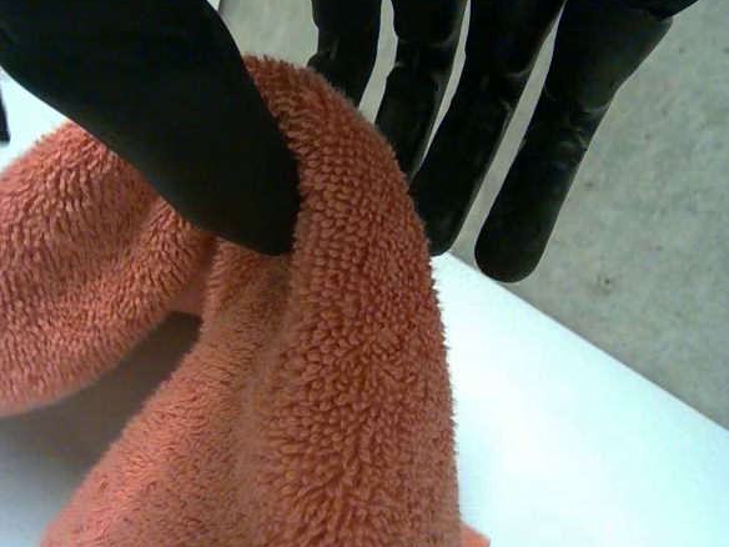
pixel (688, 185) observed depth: 0.54 meters
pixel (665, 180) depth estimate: 0.55 meters
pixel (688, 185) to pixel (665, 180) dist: 0.02 meters
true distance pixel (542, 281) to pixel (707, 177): 0.21 meters
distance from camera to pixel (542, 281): 0.65 meters
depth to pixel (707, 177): 0.53 meters
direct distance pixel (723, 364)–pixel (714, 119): 0.27 meters
